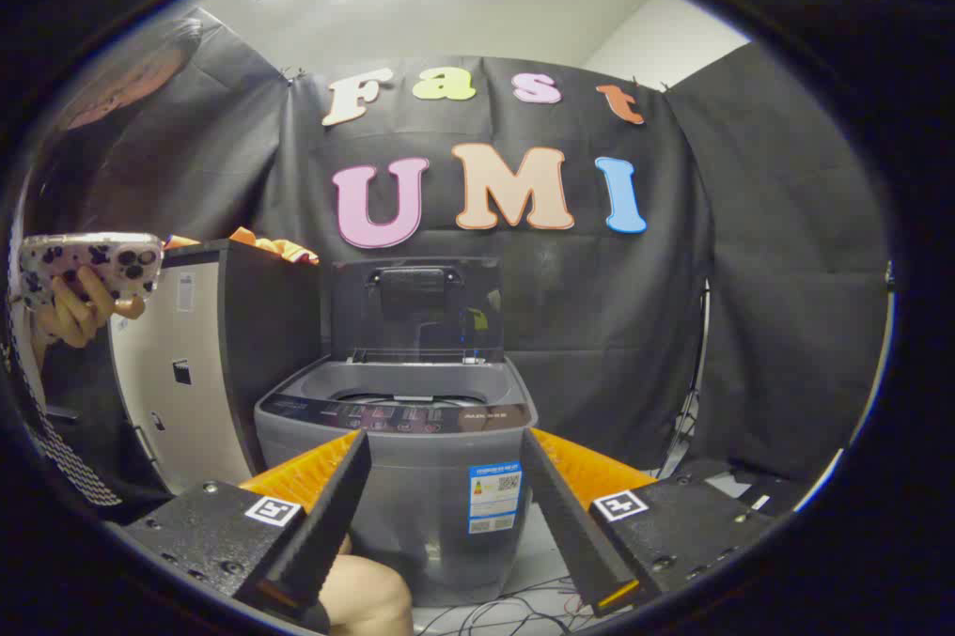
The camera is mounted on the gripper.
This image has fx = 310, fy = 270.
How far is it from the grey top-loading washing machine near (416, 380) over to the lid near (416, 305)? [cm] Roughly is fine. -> 17 centimetres
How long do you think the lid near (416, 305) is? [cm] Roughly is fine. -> 34 centimetres
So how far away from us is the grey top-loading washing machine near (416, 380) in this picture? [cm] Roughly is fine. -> 57 centimetres
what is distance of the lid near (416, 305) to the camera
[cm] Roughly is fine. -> 59 centimetres
